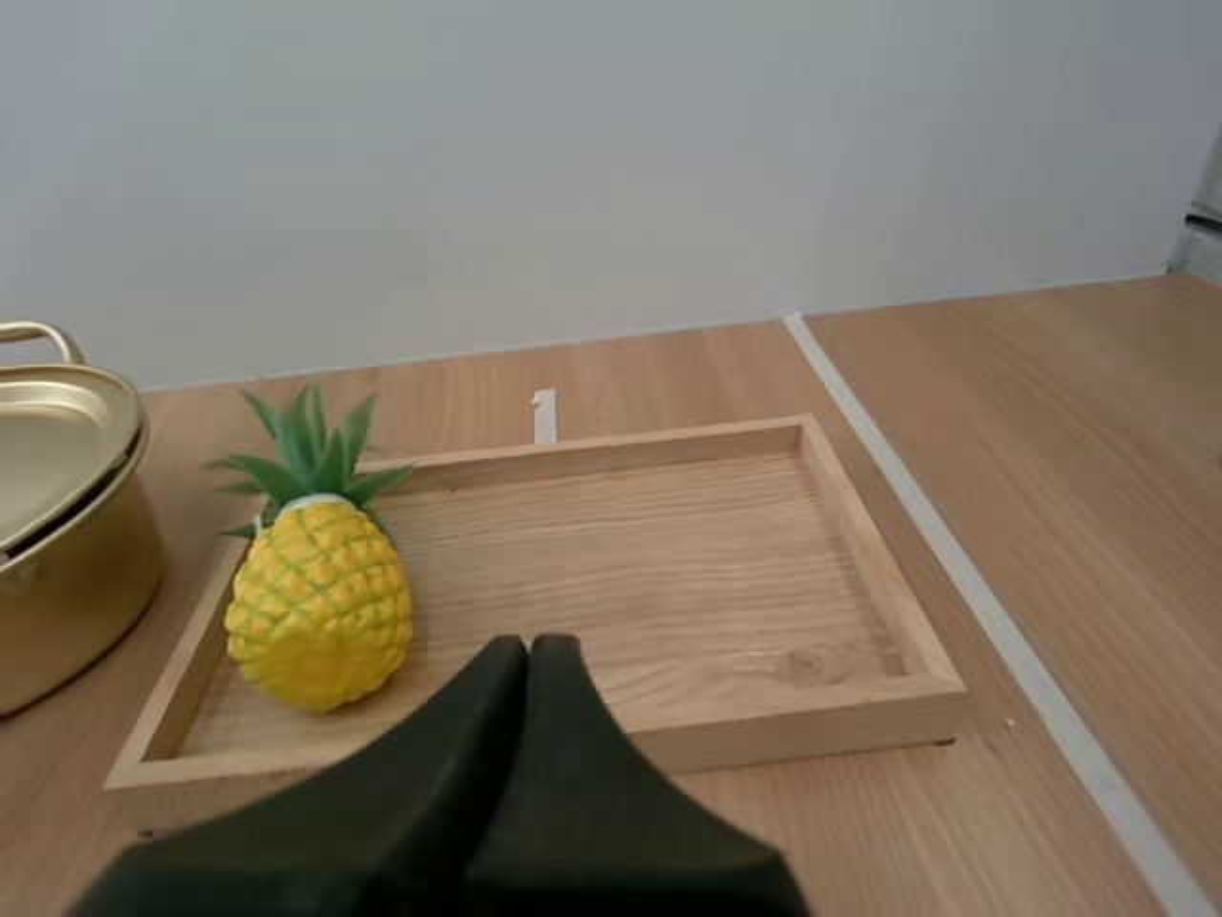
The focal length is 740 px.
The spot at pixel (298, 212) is 0.103 meters above the table.
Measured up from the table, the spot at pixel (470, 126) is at 0.137 meters.
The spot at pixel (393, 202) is 0.102 meters above the table.
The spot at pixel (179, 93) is 0.169 meters above the table.
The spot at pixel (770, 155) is 0.104 meters above the table.
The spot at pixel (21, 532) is 0.072 meters above the table.
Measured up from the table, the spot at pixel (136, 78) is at 0.178 meters.
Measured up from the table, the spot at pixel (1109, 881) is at 0.000 meters.
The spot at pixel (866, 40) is 0.158 meters above the table.
